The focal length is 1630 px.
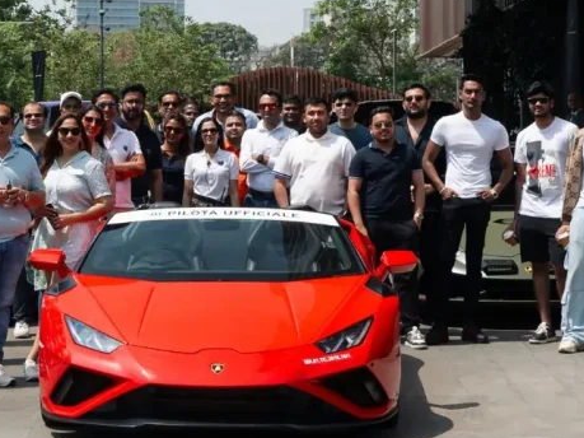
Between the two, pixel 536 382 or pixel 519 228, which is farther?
pixel 519 228

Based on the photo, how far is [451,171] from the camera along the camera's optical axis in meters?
12.6

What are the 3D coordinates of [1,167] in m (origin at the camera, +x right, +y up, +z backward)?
(-1.82, 0.32, -10.17)

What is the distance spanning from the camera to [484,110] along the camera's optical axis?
103 ft

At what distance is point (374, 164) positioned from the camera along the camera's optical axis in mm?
12161

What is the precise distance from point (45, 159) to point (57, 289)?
6.90ft

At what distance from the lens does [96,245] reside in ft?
31.1

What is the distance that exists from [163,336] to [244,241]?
1395mm

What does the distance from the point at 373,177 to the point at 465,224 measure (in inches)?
36.5

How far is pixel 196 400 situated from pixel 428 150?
512 centimetres

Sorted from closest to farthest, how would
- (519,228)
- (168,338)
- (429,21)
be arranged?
(168,338) < (519,228) < (429,21)

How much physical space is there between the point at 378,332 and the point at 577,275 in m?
3.76

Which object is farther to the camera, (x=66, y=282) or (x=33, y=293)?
(x=33, y=293)

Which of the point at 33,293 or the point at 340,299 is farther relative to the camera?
the point at 33,293

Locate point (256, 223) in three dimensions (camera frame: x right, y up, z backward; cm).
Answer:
(-21, -3, -959)

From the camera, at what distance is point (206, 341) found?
26.7ft

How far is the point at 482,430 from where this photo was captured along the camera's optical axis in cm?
882

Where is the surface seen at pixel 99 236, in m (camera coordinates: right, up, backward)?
(-1.14, -0.10, -9.58)

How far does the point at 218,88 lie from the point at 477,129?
321cm

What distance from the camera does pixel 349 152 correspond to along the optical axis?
41.0 ft

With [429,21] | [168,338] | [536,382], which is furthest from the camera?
[429,21]

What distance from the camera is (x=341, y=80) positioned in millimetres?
62252

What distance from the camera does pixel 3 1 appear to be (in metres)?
77.5
